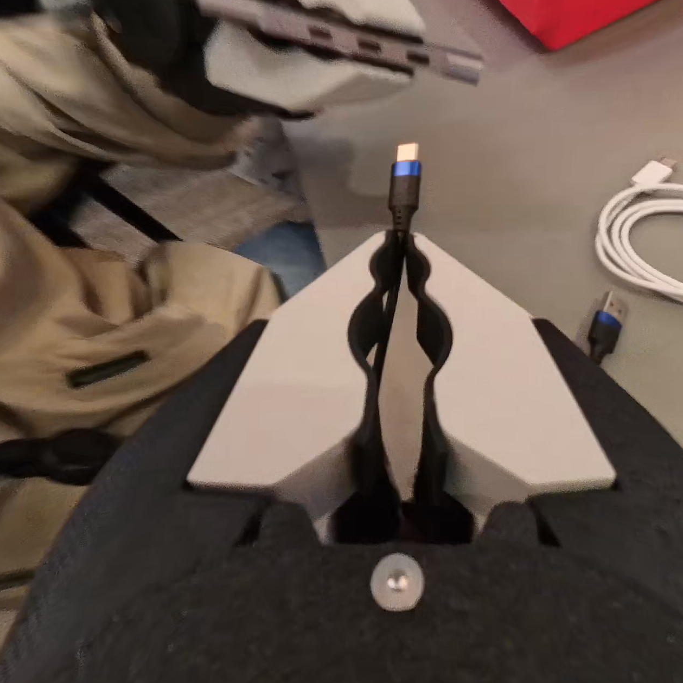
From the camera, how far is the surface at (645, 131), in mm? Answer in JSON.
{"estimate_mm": 217}

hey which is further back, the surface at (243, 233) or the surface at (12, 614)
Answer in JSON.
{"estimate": "surface at (243, 233)"}

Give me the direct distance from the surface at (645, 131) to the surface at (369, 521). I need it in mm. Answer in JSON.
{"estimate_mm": 260}

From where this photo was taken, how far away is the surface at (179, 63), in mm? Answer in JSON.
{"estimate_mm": 191}

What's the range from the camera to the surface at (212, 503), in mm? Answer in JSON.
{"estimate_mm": 69}

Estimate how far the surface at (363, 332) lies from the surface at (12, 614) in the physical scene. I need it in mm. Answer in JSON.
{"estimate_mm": 235}

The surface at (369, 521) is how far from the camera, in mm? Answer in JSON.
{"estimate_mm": 213}

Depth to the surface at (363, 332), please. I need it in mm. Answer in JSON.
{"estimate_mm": 98}

